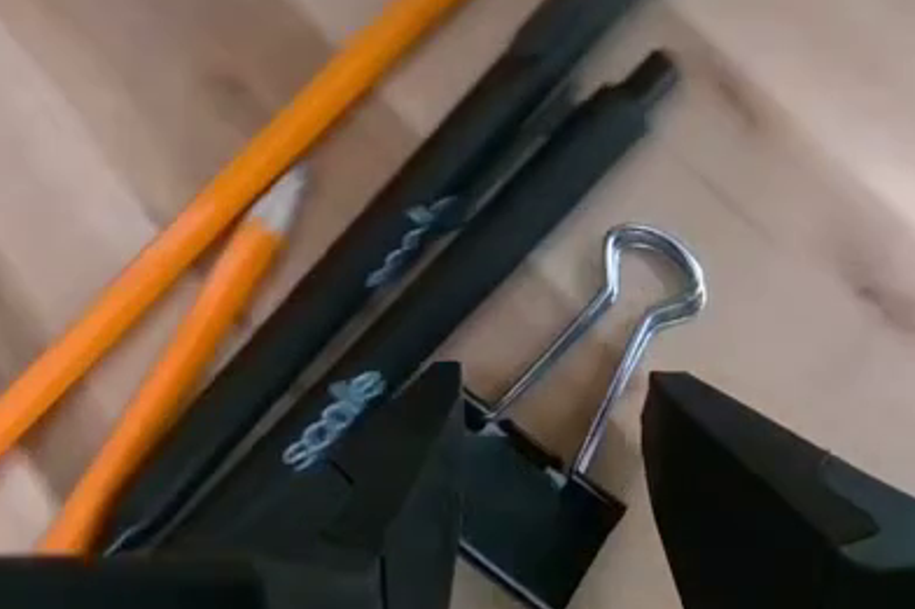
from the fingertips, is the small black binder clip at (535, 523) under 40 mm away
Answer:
yes
